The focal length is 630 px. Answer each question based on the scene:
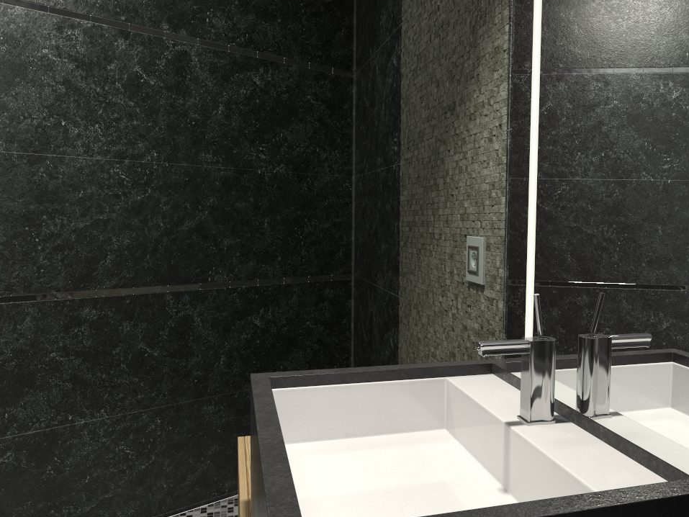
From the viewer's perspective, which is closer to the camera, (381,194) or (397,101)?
(397,101)

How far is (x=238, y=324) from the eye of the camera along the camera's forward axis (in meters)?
3.22

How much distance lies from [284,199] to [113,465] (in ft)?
4.73

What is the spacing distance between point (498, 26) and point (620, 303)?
2.95 ft

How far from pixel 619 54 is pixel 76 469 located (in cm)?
270

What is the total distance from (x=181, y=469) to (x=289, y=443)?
1868 mm

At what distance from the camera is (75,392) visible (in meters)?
2.81

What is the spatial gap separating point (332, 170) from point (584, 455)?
2.68 meters

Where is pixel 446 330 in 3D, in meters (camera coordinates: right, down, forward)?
(0.33, 0.23, 2.01)

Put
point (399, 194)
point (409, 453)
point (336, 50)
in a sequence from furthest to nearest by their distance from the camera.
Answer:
point (336, 50) → point (399, 194) → point (409, 453)

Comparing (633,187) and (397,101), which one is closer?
(633,187)

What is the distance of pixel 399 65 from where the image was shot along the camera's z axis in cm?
258

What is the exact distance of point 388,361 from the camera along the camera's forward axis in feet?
9.18

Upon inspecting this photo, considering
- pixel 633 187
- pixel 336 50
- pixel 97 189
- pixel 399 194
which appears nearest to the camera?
pixel 633 187

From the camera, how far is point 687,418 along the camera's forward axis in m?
0.83

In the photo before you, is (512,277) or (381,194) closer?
(512,277)

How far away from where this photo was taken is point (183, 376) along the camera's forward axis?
3.08m

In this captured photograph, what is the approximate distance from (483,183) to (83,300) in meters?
1.87

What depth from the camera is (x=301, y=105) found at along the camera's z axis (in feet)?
11.0

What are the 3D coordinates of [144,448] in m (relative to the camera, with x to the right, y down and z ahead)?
(-0.88, 0.85, 2.99)

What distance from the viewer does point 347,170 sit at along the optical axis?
11.7ft

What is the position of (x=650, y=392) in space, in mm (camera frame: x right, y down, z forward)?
(467, 206, 907)

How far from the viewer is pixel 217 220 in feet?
10.3
